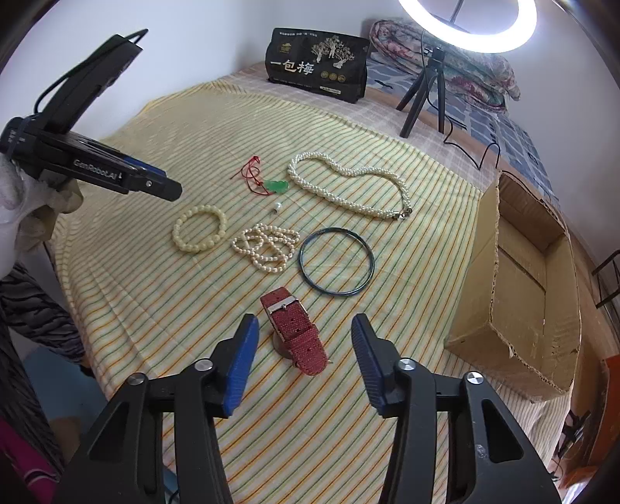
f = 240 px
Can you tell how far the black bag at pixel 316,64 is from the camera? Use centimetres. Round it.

38

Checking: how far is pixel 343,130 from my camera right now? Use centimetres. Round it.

34

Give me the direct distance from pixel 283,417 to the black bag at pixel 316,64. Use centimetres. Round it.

58

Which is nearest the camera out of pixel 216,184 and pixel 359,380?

pixel 359,380

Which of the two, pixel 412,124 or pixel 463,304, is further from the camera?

pixel 412,124

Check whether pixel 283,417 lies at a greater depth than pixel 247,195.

no

